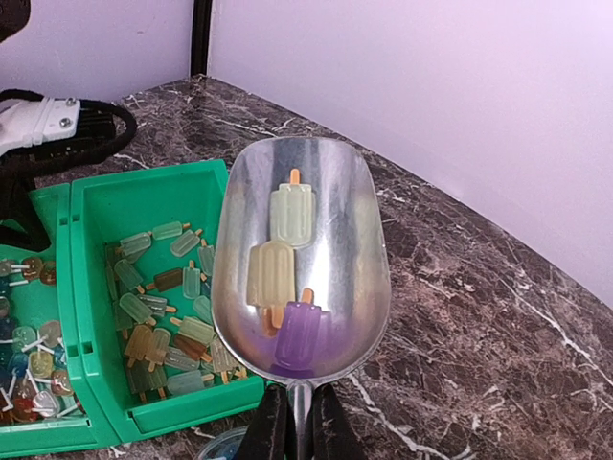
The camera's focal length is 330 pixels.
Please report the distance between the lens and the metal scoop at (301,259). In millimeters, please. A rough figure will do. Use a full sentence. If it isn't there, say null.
The estimated depth of the metal scoop at (301,259) from the camera is 106 millimeters.
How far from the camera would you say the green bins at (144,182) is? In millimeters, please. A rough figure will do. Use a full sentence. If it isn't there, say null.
From the viewpoint of this photo, the green bins at (144,182) are 227 millimeters away.
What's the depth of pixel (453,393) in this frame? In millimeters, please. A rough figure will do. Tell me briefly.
The scene depth at pixel (453,393) is 253 millimeters.
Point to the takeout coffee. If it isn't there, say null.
null
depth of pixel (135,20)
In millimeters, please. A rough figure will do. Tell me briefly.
From the lens, pixel (135,20) is about 505 millimeters away.
